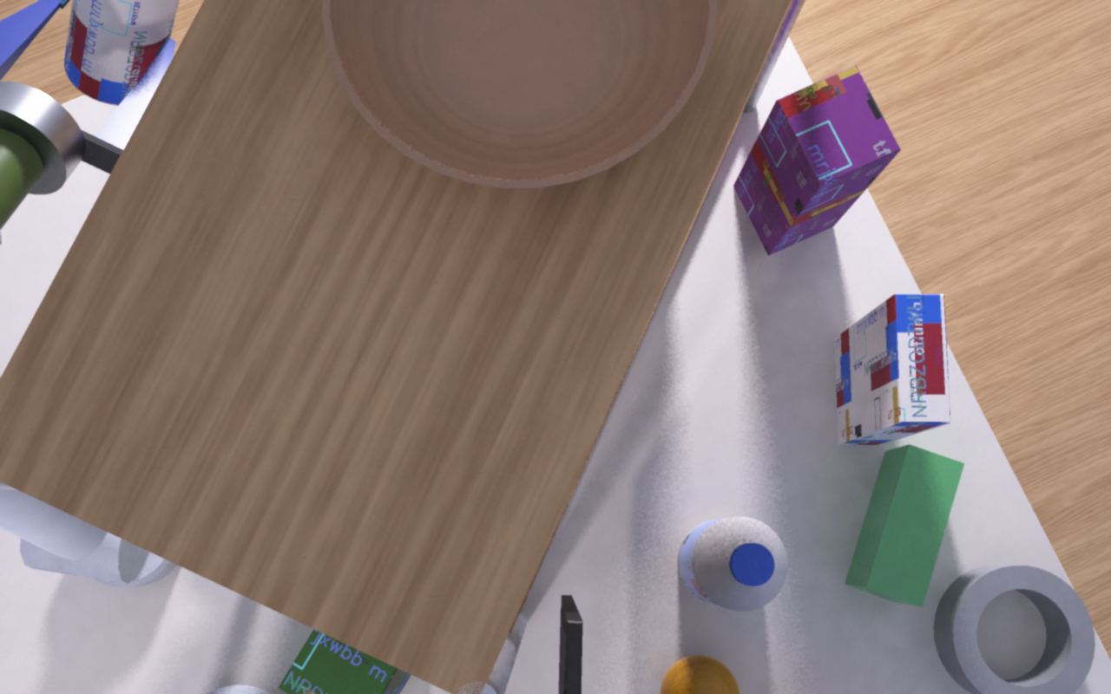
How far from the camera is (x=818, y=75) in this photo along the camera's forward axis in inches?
80.28

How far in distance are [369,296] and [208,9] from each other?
0.466 ft

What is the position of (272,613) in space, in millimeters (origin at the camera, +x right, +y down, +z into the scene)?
(-237, 224, 971)

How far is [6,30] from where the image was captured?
2.438 ft

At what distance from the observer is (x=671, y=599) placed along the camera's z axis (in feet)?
3.197

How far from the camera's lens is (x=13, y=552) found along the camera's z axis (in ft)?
3.213

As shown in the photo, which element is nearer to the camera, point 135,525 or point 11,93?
point 135,525

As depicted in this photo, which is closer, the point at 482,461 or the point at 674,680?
the point at 482,461

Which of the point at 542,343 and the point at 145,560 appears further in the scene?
the point at 145,560

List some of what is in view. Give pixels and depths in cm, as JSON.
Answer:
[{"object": "block", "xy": [904, 525], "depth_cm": 91.8}]

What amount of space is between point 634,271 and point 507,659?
212mm

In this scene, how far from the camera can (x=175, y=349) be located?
18.11 inches

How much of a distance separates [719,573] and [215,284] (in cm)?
49.1

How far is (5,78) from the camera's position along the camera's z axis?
2.033m

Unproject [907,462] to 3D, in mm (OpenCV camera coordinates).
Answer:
(282, 93, 926)

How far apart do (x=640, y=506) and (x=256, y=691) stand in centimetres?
35.1

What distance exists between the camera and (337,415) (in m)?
0.456

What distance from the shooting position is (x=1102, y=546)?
6.234 feet
